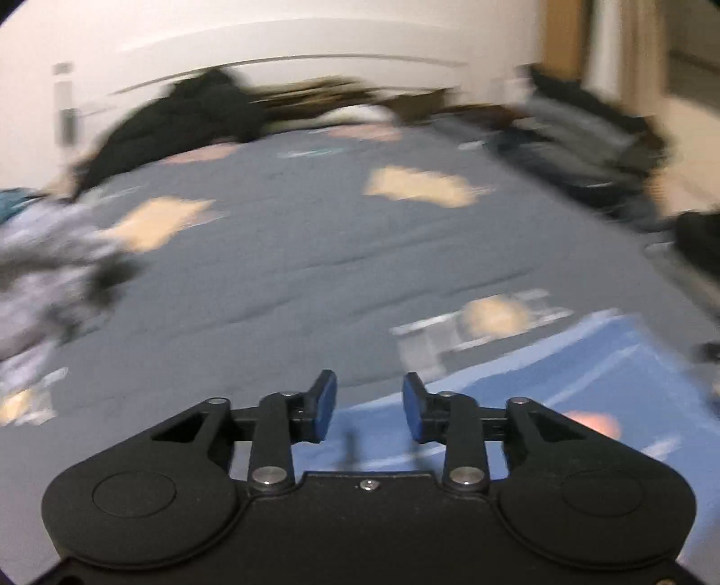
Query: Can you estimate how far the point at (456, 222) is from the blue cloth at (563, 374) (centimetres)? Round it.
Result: They're about 28 centimetres apart.
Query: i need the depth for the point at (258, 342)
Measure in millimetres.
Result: Somewhere near 277 millimetres.
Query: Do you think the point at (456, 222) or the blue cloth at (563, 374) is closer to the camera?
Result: The blue cloth at (563, 374) is nearer the lens.
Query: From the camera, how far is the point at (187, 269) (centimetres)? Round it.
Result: Estimated at 37 centimetres.
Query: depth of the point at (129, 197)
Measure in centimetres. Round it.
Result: 63 centimetres.
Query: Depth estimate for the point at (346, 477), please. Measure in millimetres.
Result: 60 millimetres from the camera.
